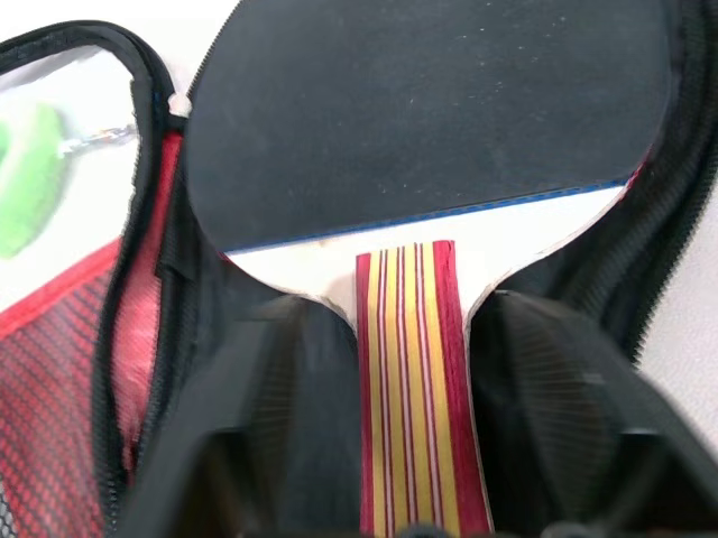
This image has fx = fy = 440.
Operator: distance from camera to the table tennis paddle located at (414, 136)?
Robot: I'd say 0.128 metres.
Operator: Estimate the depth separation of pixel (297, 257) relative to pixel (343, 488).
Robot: About 0.026 metres.
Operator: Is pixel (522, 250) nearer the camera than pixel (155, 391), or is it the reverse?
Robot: Pixel (522, 250) is the nearer one.
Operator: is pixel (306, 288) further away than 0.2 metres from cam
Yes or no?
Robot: no
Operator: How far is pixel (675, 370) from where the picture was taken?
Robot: Somewhere near 0.112 metres.
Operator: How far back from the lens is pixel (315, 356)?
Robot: 0.112 metres.
